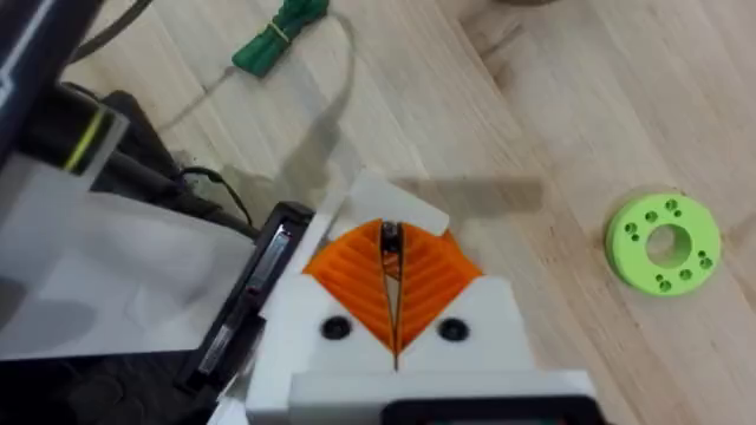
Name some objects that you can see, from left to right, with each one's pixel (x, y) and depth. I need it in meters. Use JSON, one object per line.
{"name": "green cable bundle", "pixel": [260, 54], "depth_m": 0.373}
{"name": "lime green plastic ring", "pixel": [695, 254], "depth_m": 0.364}

